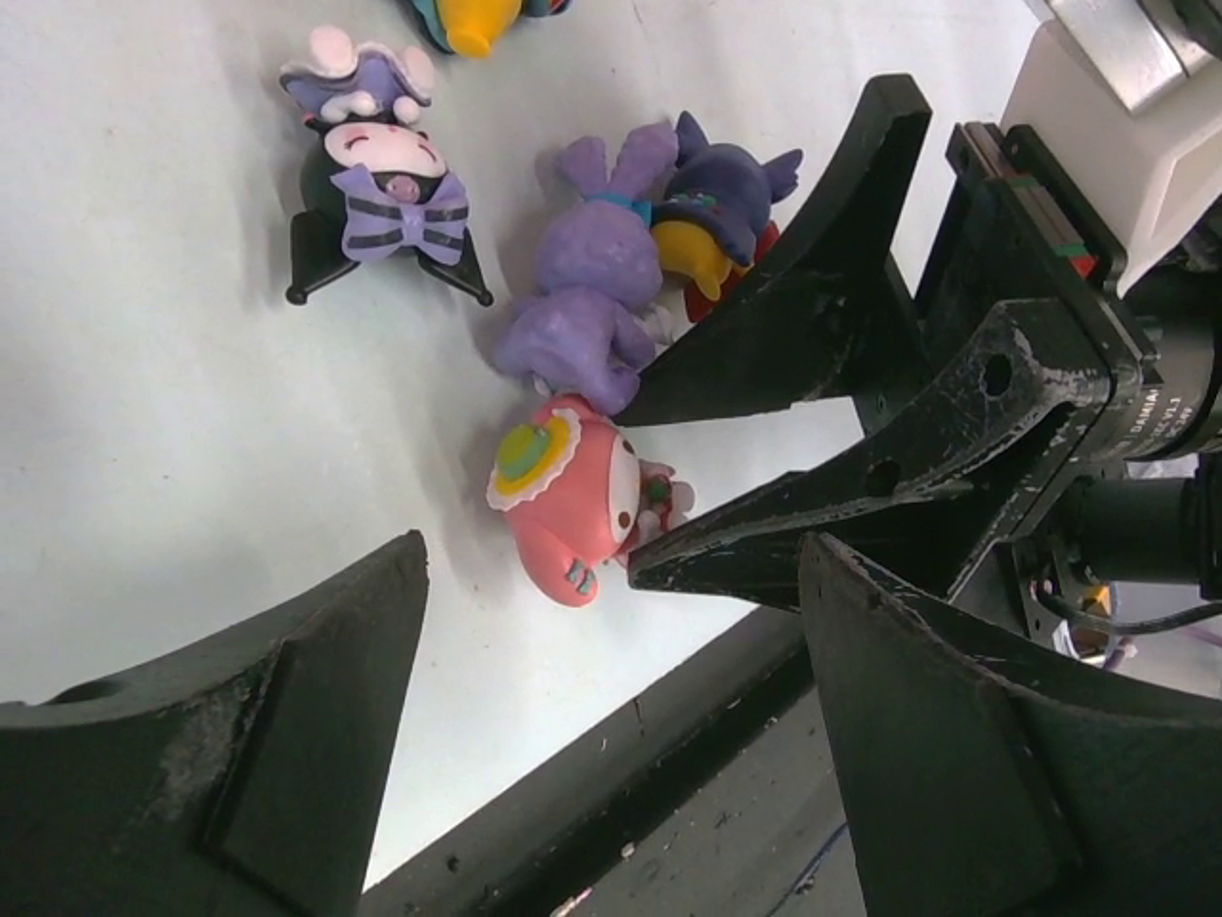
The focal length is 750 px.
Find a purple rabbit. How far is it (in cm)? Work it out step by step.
Location: (575, 335)
Opposite edges: (542, 239), (662, 277)
Apparent size = sqrt((662 - 542)^2 + (277 - 239)^2) = 126 px
Physical size: about 3.5 cm
Depth = focal length * physical size / apparent size = 750 * 3.5 / 126 = 20.8 cm
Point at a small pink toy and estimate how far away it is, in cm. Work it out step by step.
Location: (569, 486)
Opposite edges: (517, 426), (628, 553)
Apparent size = sqrt((628 - 517)^2 + (553 - 426)^2) = 169 px
Physical size: about 4.5 cm
Depth = focal length * physical size / apparent size = 750 * 4.5 / 169 = 20.0 cm
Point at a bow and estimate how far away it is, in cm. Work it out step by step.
Location: (379, 228)
Opposite edges: (348, 213), (467, 218)
Apparent size = sqrt((467 - 348)^2 + (218 - 213)^2) = 119 px
Physical size: about 2.7 cm
Depth = focal length * physical size / apparent size = 750 * 2.7 / 119 = 17.0 cm
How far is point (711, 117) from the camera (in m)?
0.287
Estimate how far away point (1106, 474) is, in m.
0.462
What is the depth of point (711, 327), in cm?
21.2
